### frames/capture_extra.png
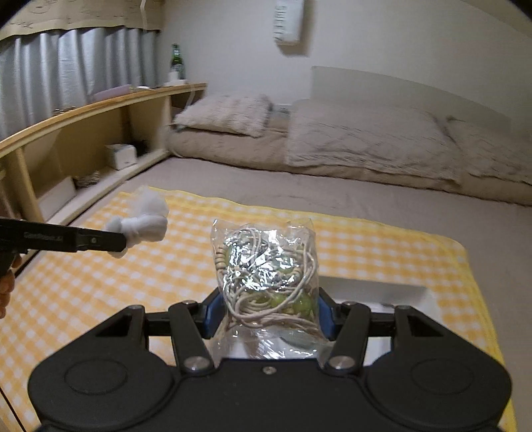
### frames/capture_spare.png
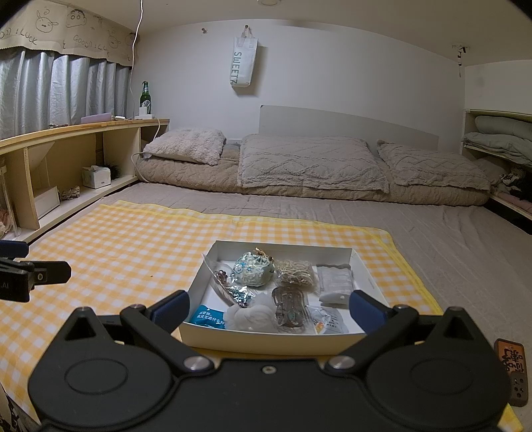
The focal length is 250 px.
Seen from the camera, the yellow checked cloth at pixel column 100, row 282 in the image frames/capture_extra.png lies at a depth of forty centimetres.
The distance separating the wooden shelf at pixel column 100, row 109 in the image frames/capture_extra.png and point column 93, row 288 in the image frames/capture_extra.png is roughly fifty-five centimetres.
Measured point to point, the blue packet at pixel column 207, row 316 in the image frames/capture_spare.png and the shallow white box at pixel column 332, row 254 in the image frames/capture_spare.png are thirty-two centimetres apart.
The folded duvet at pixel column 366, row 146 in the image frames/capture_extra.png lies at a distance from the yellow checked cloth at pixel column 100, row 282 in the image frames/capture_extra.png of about ninety-one centimetres.
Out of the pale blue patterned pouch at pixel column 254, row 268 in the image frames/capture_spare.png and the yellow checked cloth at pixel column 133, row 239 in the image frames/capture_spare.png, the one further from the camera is the yellow checked cloth.
